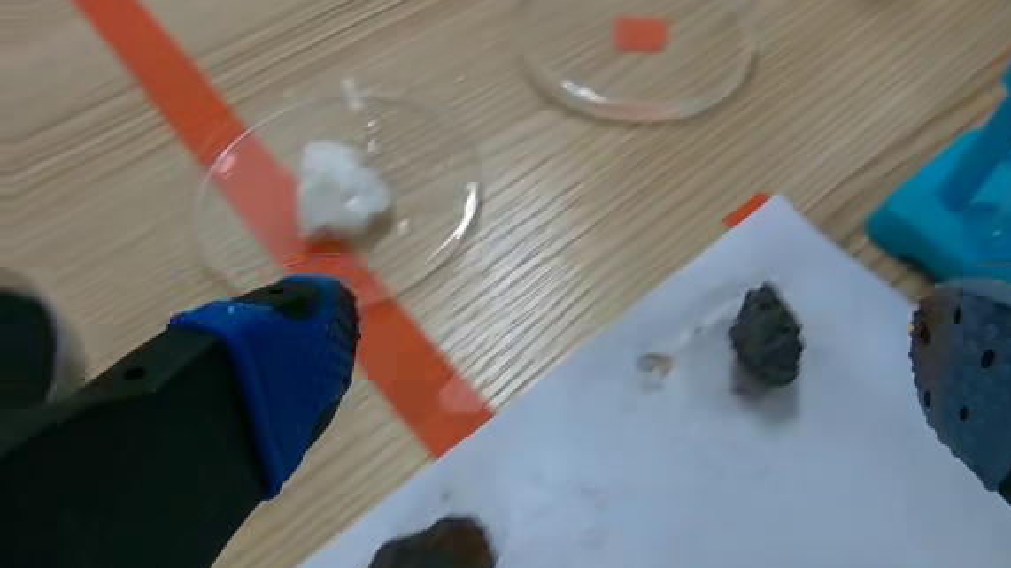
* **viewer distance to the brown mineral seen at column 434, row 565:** 149 mm
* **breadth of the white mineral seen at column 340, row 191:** 28 mm
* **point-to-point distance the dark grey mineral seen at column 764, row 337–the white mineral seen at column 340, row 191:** 130 mm
